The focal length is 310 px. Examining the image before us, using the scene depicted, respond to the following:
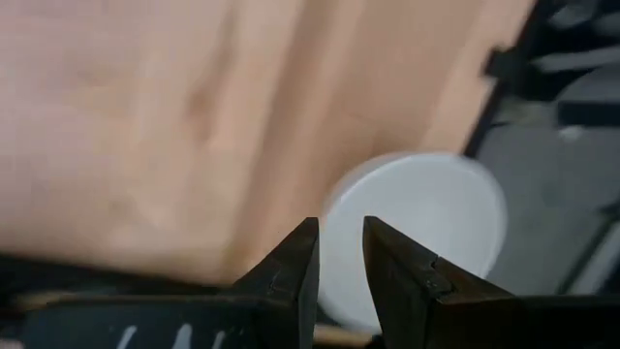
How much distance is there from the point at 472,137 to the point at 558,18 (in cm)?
12.9

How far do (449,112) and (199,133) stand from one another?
0.718 ft

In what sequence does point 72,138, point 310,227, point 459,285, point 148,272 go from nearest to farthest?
1. point 459,285
2. point 310,227
3. point 72,138
4. point 148,272

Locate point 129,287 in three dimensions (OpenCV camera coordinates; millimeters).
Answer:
(-151, 91, 257)

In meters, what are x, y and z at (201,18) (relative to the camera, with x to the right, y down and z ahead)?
(-0.077, -0.111, 0.217)

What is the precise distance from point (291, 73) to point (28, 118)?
0.603 ft

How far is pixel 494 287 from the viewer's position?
6.1 cm

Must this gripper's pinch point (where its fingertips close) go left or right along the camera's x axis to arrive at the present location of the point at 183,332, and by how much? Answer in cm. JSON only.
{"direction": "left", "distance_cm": 2.5}

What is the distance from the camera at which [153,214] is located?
251 millimetres

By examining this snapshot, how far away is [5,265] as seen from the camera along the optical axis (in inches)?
9.08

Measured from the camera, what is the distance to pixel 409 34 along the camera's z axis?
256 millimetres

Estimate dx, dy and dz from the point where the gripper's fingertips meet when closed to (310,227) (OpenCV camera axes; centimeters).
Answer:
(-1.1, -0.4, -1.3)

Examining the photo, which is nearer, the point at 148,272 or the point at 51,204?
the point at 51,204

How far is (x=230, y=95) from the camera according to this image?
237 mm

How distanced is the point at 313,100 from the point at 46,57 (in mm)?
183

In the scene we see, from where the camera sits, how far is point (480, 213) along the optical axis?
0.772ft

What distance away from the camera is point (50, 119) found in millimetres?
214

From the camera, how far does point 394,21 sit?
250 mm

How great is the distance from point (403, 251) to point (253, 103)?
194 mm

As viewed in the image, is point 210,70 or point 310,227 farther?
point 210,70

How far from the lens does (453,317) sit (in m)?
0.050

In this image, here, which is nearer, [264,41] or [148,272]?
[264,41]

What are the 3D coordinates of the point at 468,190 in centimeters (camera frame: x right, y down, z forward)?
(11.2, 0.9, 22.4)

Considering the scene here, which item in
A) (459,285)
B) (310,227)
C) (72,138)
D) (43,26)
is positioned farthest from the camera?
(72,138)

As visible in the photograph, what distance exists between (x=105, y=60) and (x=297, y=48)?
134 millimetres

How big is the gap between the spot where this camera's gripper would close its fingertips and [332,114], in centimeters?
16.7

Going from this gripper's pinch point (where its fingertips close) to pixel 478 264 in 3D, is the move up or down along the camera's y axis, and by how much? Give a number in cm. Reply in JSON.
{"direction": "down", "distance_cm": 5.2}
